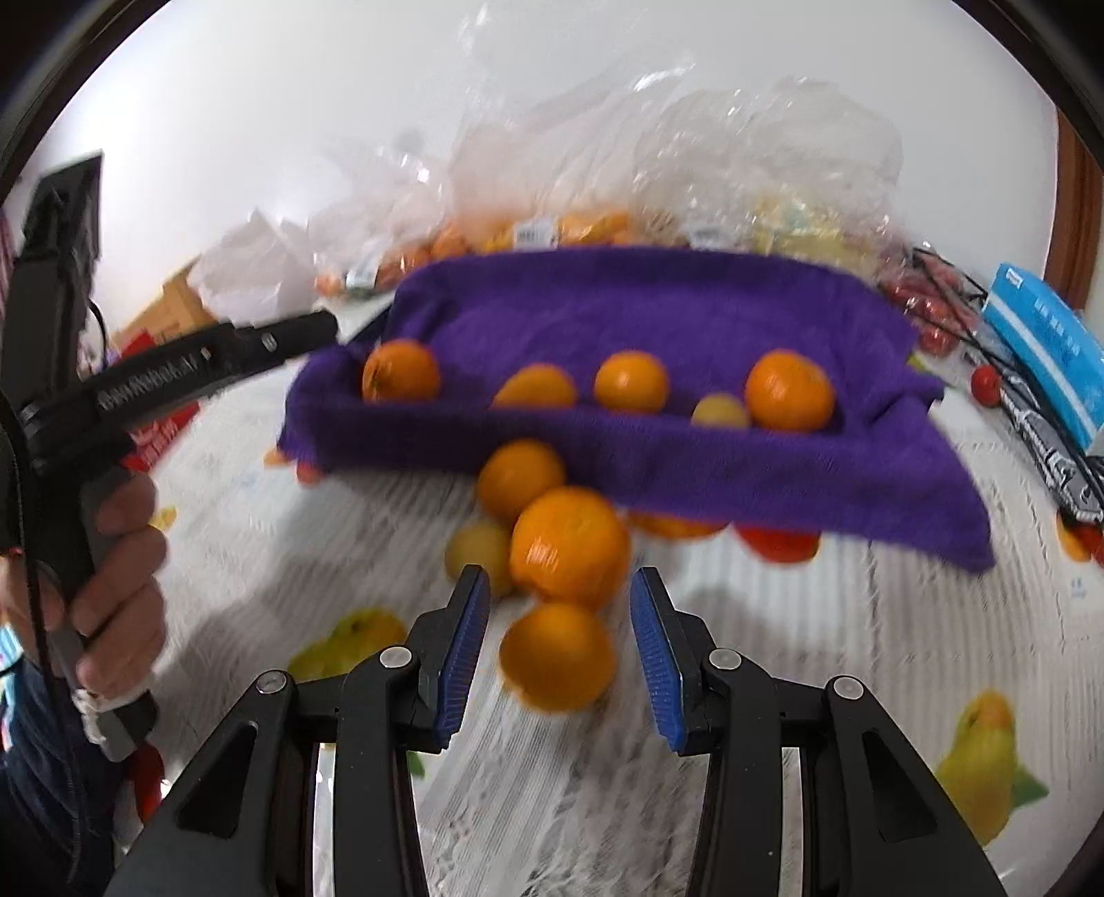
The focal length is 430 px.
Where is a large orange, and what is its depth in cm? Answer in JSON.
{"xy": [569, 546], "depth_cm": 13.0}
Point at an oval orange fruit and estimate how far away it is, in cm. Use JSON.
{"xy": [523, 468], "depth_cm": 15.5}
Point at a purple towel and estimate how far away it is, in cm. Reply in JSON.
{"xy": [880, 475], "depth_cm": 12.1}
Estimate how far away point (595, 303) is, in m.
0.292
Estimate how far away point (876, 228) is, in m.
0.189
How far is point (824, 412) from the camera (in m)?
0.157
